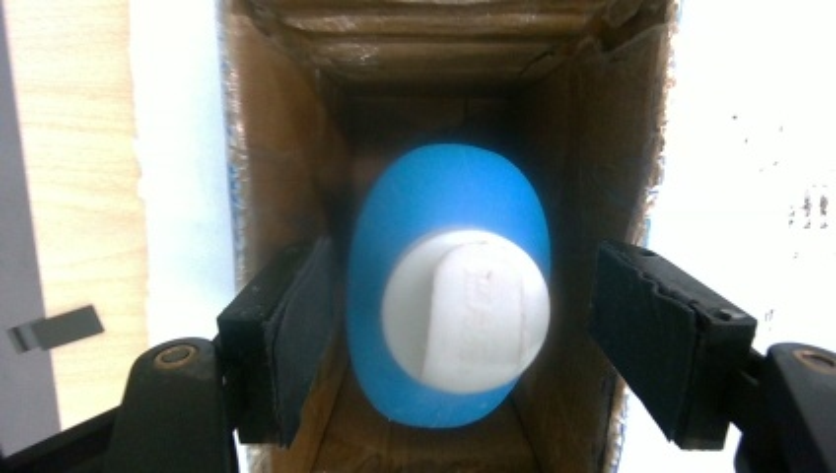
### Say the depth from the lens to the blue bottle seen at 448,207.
roughly 9.9 cm

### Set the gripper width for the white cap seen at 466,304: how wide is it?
roughly 3.1 cm

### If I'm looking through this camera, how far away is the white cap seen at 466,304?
roughly 7.4 cm

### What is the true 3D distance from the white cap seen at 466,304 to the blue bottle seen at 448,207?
roughly 3.1 cm

